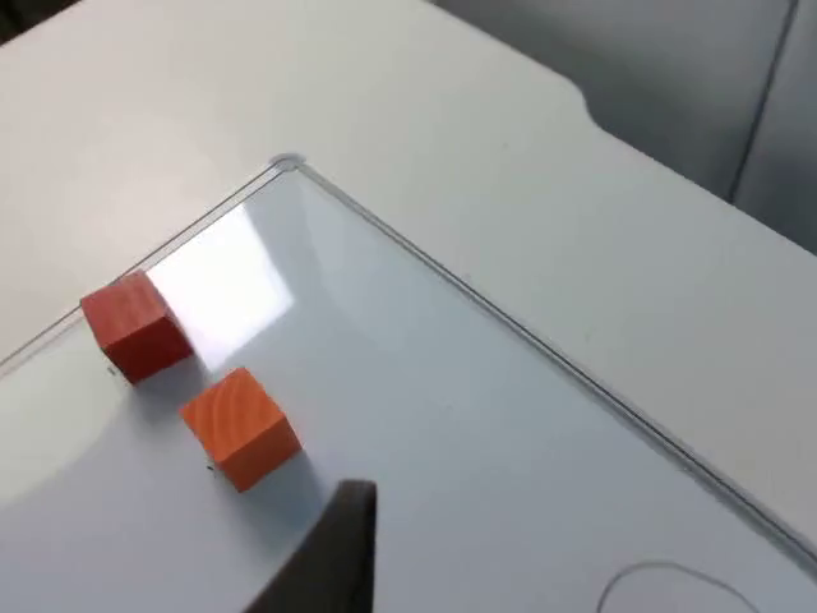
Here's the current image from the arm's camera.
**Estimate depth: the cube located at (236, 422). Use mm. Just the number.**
470

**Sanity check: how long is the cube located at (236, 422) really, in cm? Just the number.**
6.7

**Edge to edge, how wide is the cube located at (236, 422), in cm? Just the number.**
4.7

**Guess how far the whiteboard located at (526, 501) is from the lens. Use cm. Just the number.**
48.6

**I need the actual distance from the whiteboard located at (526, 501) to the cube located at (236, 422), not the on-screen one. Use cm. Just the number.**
18.5

